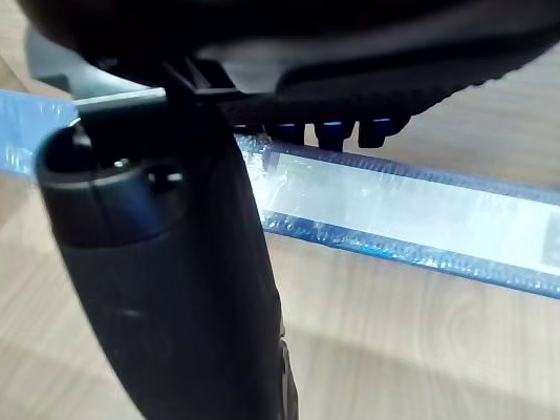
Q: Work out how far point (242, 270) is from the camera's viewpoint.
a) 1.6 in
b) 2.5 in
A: b)
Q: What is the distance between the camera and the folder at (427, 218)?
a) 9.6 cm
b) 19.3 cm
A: a)
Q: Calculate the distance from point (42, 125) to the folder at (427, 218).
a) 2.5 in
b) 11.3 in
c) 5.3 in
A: c)
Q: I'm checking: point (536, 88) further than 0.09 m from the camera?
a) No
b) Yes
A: b)
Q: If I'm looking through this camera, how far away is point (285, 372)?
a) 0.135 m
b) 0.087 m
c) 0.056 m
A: b)
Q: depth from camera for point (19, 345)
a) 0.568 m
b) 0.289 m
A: b)
